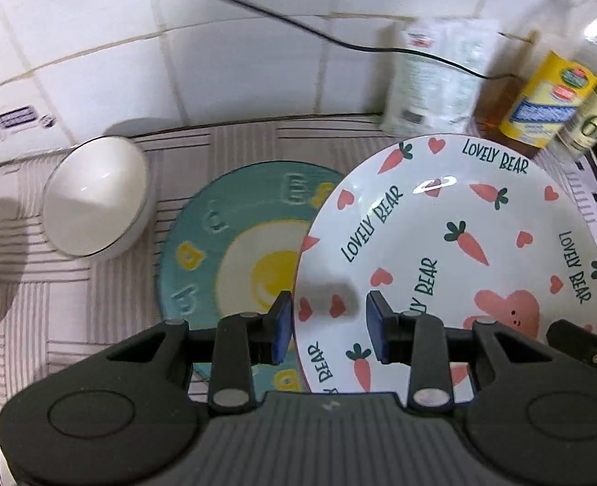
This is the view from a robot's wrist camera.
The distance from the camera to the blue fried-egg plate at (233, 248) is 281 mm.
The distance from the camera to the white bowl at (96, 198) is 306 mm.
Of pixel (140, 144) and the white carrot-and-bunny plate at (453, 248), the one sitting further away is pixel (140, 144).
The blue fried-egg plate at (233, 248) and the white bowl at (96, 198) are 164 mm apart.
The distance from the camera to pixel (379, 184) comes out to 183 mm.
The vector from the white carrot-and-bunny plate at (453, 248) to pixel (379, 184) has a length of 61 mm.
Between pixel (494, 271) and pixel (544, 141), the nearer to the camera turns out to be pixel (494, 271).
distance from pixel (500, 212) to pixel (140, 144) is roughly 352 mm
